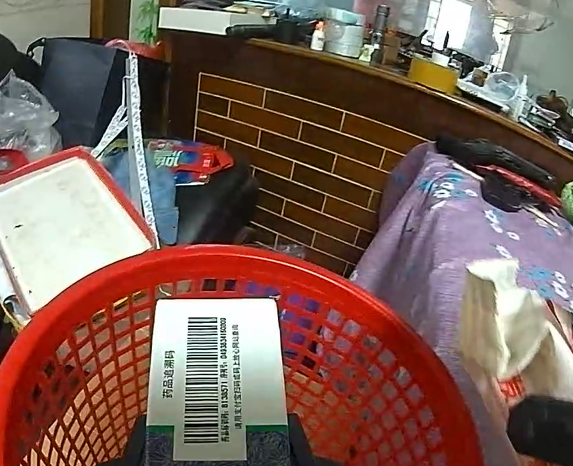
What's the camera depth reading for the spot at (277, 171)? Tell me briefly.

Looks like 103.6 cm.

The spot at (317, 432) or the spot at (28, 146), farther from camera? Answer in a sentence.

The spot at (28, 146) is more distant.

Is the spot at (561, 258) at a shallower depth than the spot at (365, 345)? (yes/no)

no

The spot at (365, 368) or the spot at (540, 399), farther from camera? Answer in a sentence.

It's the spot at (365, 368).

